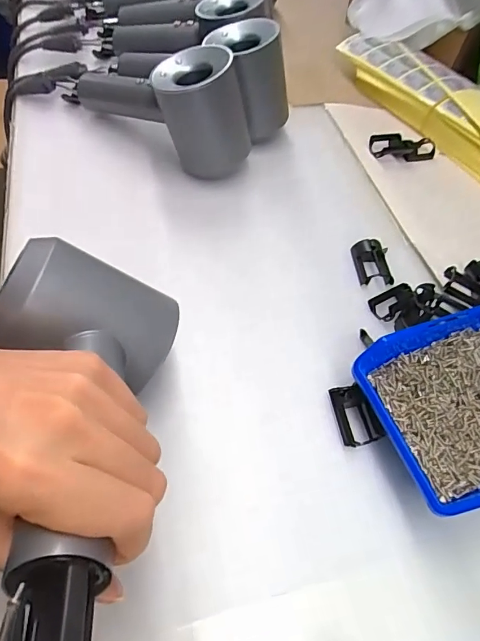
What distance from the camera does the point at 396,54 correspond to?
58.4cm

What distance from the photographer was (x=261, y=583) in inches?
10.21

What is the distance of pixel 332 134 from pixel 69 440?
480mm

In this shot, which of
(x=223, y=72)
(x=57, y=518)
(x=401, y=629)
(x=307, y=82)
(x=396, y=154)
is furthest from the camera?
(x=307, y=82)

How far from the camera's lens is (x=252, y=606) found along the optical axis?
251 mm

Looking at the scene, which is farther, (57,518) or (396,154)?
(396,154)

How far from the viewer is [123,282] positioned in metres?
0.28

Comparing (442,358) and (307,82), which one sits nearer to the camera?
(442,358)

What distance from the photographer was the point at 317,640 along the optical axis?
0.25m

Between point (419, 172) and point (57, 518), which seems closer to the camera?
point (57, 518)

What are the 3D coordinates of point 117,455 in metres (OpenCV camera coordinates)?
(-0.049, 0.054, 0.175)

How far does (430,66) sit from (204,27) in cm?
29.9

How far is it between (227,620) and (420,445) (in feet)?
0.50

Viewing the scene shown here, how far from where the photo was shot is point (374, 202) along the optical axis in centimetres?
46.0

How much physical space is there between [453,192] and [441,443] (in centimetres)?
35.4

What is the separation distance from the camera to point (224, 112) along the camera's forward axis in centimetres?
40.1

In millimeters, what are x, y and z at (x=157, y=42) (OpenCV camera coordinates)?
(-100, -337, 534)

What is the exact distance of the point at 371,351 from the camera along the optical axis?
29.7 centimetres

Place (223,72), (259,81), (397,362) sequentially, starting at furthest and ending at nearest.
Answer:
(259,81)
(223,72)
(397,362)

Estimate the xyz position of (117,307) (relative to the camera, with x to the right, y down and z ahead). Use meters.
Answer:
(-0.076, -0.008, 0.273)

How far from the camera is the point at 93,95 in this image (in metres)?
0.50

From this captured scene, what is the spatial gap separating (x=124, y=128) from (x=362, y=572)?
1.588ft

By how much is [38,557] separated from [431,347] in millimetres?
265
